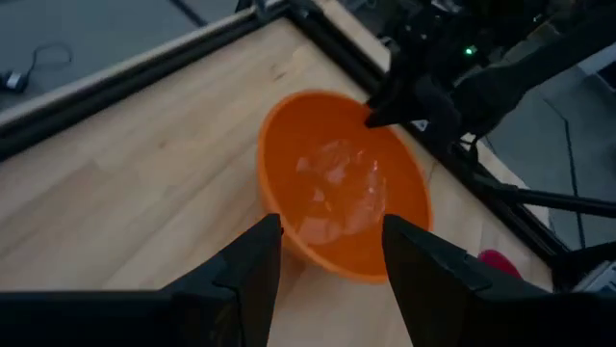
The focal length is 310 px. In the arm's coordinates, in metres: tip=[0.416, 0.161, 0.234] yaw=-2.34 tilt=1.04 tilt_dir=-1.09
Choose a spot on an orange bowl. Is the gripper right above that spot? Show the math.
Orange bowl: pixel (341, 177)
Spot straight below the gripper: (198, 328)
Error right in the image ≈ 0.134 m
Error up in the image ≈ 0.181 m
Image right, in the arm's axes = (cos(yaw), sin(yaw)) = (cos(-2.34), sin(-2.34)) = (-0.696, -0.718)
Image up, in the arm's axes = (-sin(yaw), cos(yaw)) = (0.718, -0.696)
Move = error right × image right + error up × image up = 0.134 × (-0.696, -0.718) + 0.181 × (0.718, -0.696) = (0.037, -0.222) m
Goal = tip + move = (0.416, 0.161) + (0.037, -0.222) = (0.453, -0.061) m
Length of the move = √(0.037² + (-0.222)²) = 0.225 m
Lined up (within 0.02 m)? 0.225 ≥ 0.02, so no
